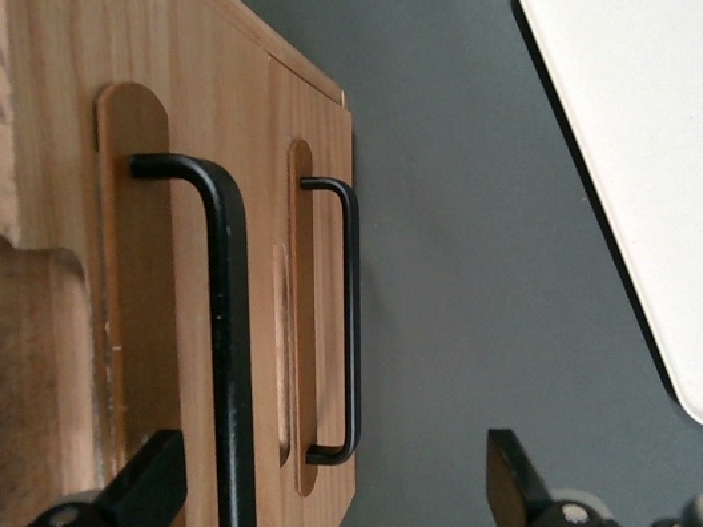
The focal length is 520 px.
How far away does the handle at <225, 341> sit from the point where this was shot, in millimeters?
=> 151mm.
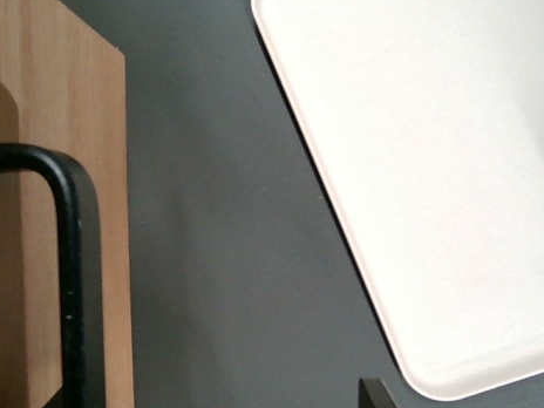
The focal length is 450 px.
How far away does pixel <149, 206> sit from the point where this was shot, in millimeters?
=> 403mm.
